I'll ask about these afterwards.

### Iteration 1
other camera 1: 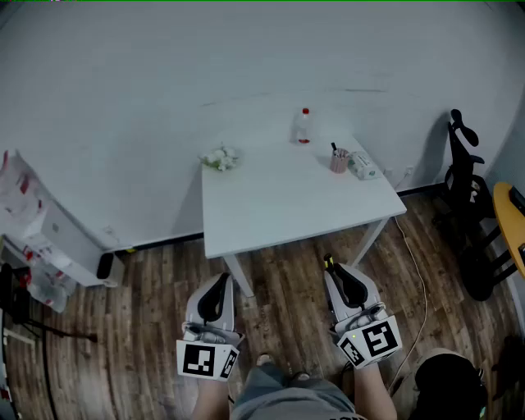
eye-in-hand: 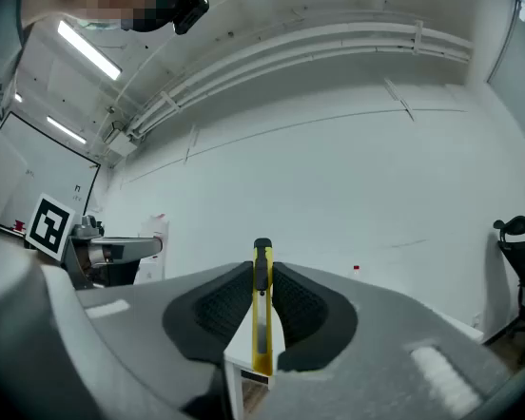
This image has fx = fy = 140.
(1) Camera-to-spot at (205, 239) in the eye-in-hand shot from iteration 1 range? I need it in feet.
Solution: 3.9 feet
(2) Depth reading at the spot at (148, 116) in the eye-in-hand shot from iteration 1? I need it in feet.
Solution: 5.3 feet

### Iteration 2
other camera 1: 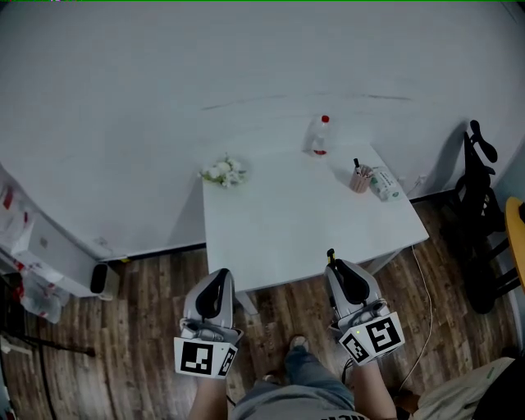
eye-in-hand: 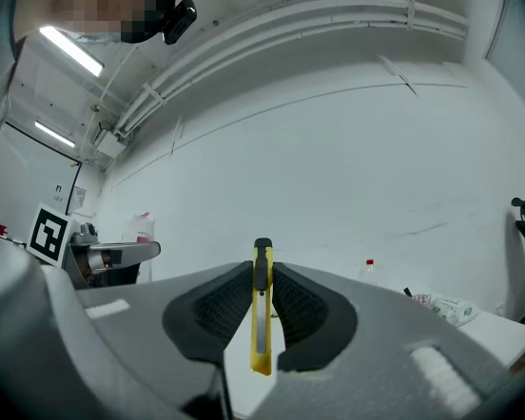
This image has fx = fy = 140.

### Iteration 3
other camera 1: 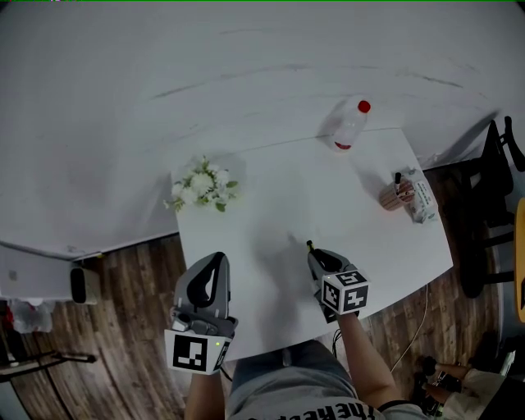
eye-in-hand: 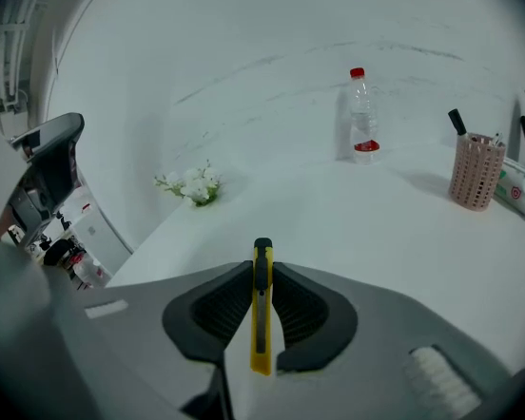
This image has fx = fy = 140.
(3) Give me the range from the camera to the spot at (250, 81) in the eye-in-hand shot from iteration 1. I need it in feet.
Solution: 5.1 feet
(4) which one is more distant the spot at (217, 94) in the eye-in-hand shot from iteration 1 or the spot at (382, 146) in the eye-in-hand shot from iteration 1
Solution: The spot at (217, 94) in the eye-in-hand shot from iteration 1
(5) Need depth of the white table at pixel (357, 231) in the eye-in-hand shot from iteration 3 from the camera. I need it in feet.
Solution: 0.6 feet
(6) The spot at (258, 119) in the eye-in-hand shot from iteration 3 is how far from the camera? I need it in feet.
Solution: 1.1 feet
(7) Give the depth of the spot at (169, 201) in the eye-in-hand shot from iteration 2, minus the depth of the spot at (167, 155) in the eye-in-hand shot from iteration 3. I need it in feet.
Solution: 2.5 feet
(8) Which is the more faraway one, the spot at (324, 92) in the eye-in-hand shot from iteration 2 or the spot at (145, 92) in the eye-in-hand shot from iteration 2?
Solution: The spot at (145, 92) in the eye-in-hand shot from iteration 2
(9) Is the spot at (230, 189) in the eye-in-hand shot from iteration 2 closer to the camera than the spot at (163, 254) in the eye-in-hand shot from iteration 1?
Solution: Yes
